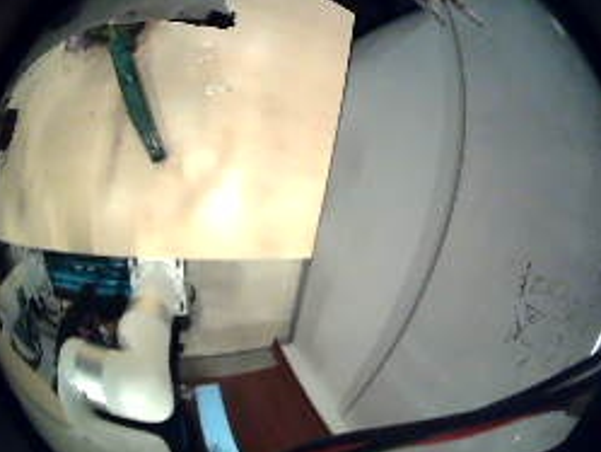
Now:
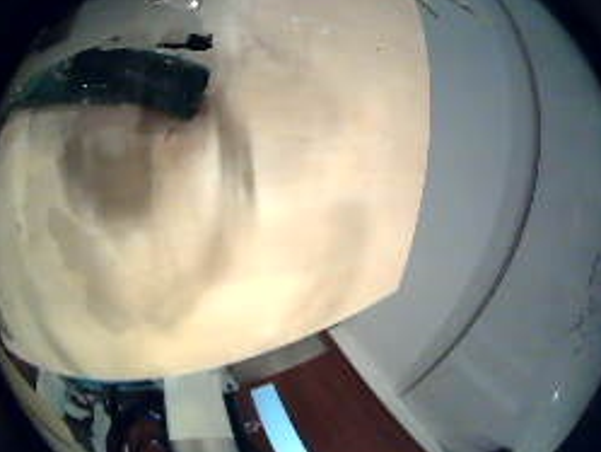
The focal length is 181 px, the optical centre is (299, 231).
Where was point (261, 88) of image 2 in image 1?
[245, 133]
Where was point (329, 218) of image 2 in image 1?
[262, 188]
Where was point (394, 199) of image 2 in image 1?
[302, 191]
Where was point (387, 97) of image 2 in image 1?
[301, 142]
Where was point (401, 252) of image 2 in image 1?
[310, 228]
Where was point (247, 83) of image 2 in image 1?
[241, 130]
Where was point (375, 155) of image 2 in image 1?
[290, 167]
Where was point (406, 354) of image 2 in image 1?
[346, 369]
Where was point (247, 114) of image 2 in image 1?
[238, 140]
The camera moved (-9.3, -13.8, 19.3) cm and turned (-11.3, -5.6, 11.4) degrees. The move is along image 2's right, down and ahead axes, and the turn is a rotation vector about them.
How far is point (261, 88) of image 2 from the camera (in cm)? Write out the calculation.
Same point in image 1: (245, 133)
Lens distortion: too large to triangulate
Estimated depth: about 10.0 cm
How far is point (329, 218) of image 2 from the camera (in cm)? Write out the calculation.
Same point in image 1: (262, 188)
Lens distortion: small
Corrected for the turn = (262, 188) rotated by (11.3, 5.6, -11.4) degrees = (267, 156)
Shift in x = 267 - 329 = -62 px
Pixels from centre = 267 - 299 = -32 px
Depth = (focal length * move right - pixels from centre * move ahead) / shift = (181 * (-9.3) - (-32) * 19.3) / (-62) = (-1683.3 - (-617.6)) / (-62) = -1065.7 / (-62) = 17.2 cm
